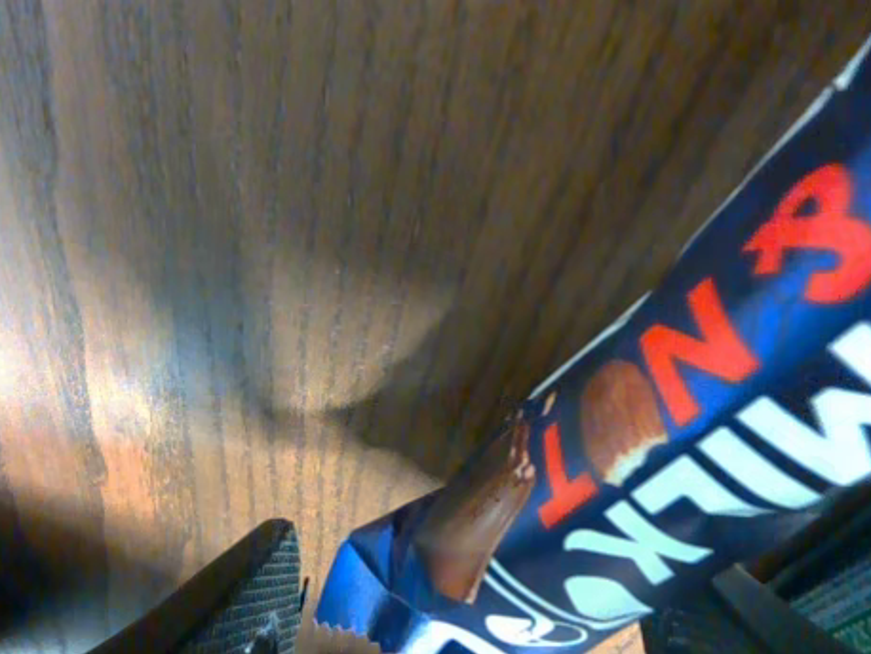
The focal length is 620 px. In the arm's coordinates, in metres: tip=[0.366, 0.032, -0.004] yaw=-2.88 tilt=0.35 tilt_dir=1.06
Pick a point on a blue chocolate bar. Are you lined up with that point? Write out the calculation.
Blue chocolate bar: at (774, 343)
Going straight down, the gripper lands at: (462, 566)
Error right in the image ≈ 0.026 m
Error up in the image ≈ 0.059 m
Image right, in the arm's axes = (cos(yaw), sin(yaw)) = (cos(-2.88), sin(-2.88)) = (-0.966, -0.259)
Image up, in the arm's axes = (-sin(yaw), cos(yaw)) = (0.259, -0.966)
Move = error right * image right + error up * image up = 0.026 * (-0.966, -0.259) + 0.059 * (0.259, -0.966) = (-0.010, -0.064) m
New position = tip + move = (0.366, 0.032) + (-0.010, -0.064) = (0.356, -0.032) m
Length of the move = sqrt((-0.010)^2 + (-0.064)^2) = 0.065 m
Lined up (within 0.02 m)? 0.065 >= 0.02, so no
